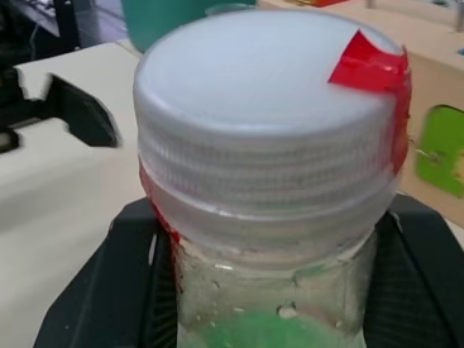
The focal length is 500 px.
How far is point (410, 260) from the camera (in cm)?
6.7
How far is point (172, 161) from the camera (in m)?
0.063
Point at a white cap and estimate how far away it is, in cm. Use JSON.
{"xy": [267, 157], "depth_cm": 5.8}
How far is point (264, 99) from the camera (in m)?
0.062
